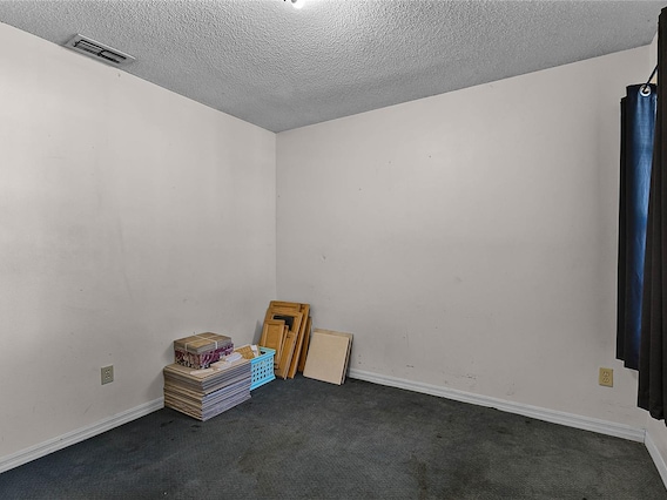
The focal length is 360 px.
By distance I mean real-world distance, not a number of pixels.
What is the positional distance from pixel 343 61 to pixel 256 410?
2530 millimetres

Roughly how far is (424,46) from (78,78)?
217cm

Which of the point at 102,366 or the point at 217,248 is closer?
the point at 102,366

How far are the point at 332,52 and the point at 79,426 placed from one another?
9.28ft

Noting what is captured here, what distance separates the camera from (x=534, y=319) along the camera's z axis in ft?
8.15

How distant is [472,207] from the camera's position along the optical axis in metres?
2.71

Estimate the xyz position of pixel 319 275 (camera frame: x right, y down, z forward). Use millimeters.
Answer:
(-127, 248, 3528)

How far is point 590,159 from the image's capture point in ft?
7.49

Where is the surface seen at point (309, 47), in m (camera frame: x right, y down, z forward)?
(-0.14, -1.23, 2.18)

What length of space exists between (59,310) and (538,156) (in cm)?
327

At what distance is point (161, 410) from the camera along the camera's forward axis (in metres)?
2.73

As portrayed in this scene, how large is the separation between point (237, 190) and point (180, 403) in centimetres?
185

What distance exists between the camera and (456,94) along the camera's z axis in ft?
9.08

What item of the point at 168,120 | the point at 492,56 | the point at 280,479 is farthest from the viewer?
the point at 168,120

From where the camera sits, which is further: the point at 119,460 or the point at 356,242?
the point at 356,242

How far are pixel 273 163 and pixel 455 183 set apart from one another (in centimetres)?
193

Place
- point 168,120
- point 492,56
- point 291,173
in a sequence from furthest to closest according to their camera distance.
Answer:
1. point 291,173
2. point 168,120
3. point 492,56

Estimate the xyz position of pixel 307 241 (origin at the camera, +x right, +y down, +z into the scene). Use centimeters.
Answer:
(-26, -9, 361)

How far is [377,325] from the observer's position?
10.5 feet

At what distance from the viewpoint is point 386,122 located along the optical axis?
310 centimetres

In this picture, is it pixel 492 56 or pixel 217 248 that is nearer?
pixel 492 56

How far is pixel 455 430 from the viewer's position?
233 cm

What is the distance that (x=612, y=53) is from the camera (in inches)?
86.9
